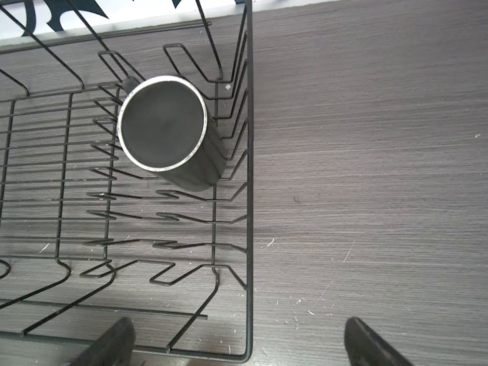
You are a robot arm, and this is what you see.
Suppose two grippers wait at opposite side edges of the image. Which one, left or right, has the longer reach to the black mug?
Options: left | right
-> right
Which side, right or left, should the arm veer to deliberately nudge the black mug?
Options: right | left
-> left
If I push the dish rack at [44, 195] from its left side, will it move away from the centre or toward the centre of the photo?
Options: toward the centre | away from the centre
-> toward the centre
